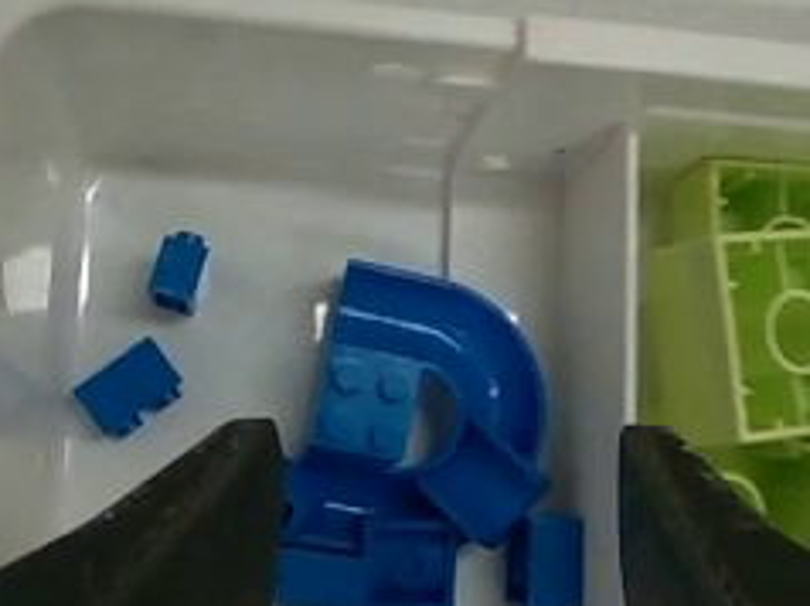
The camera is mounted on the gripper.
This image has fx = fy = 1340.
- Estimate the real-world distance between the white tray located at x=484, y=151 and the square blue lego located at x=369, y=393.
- roughly 0.046 metres
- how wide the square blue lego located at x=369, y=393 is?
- Probably around 0.017 metres.
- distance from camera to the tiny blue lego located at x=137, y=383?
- The depth is 0.222 metres.
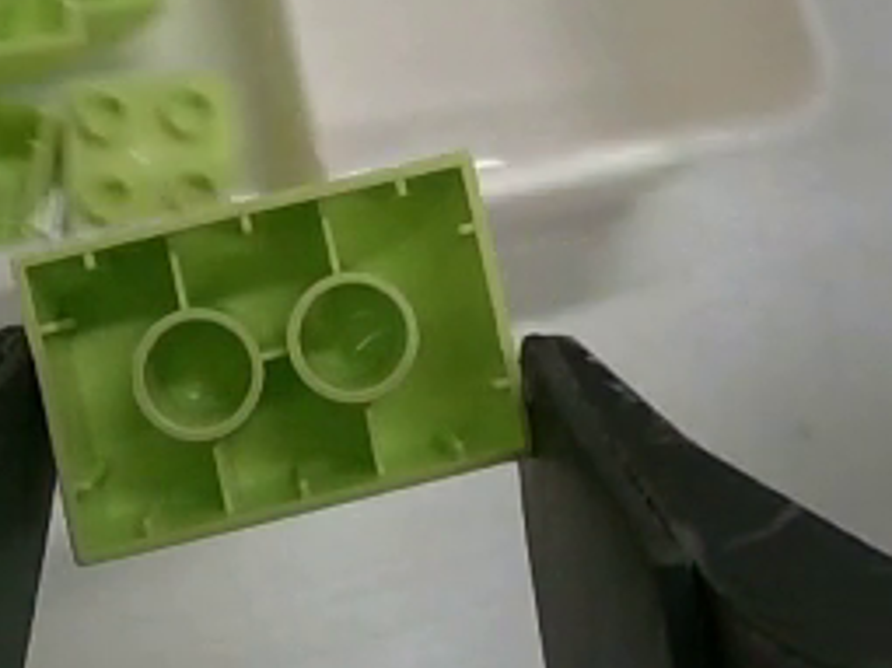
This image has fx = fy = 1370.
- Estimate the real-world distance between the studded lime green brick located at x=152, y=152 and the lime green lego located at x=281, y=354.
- roughly 0.121 metres
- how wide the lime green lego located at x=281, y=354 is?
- Probably around 0.031 metres.
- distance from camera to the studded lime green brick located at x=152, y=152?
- The depth is 0.253 metres.
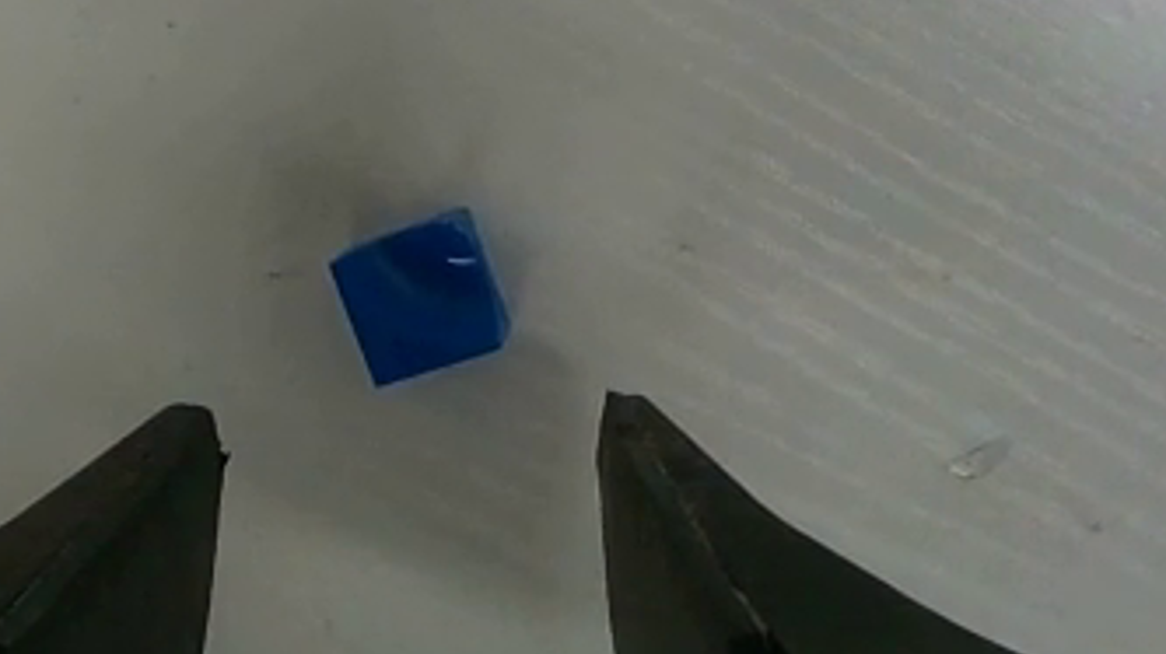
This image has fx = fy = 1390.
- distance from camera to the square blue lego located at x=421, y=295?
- The depth is 0.160 metres.
